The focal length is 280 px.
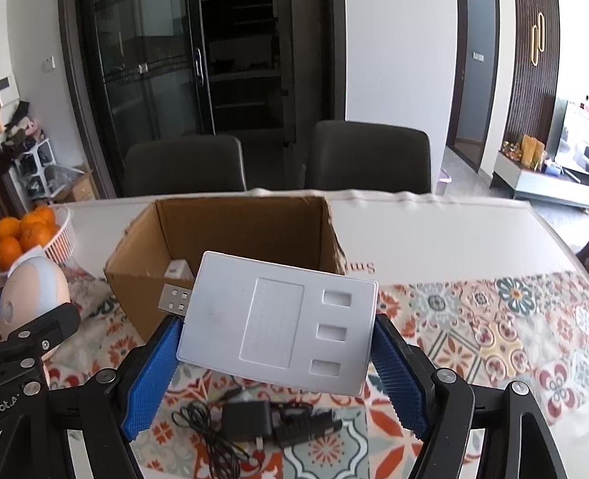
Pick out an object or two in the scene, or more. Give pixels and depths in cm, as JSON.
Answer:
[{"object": "open cardboard box", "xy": [225, 239], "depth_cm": 38.8}, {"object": "night light", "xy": [34, 294], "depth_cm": 10.8}]

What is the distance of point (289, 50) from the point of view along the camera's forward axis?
1.323m

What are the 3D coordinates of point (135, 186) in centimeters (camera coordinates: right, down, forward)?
(-45.7, -15.4, 72.1)

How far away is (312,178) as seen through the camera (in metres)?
0.840

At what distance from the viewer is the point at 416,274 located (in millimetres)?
451

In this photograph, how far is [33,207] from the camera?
4.481ft

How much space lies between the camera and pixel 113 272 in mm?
235

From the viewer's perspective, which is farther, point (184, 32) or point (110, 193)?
point (110, 193)

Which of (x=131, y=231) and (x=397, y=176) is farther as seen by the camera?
(x=397, y=176)

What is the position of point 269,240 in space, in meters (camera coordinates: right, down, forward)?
(-0.035, 0.002, 0.387)

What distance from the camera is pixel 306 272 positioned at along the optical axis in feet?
0.376

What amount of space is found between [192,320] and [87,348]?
0.373 m

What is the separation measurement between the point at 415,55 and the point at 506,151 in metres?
1.638

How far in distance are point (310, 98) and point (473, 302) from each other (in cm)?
144.3

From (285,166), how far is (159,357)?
1.772 metres

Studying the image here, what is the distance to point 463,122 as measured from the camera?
3.151 m

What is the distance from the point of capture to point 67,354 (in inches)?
12.14

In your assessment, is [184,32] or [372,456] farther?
[184,32]
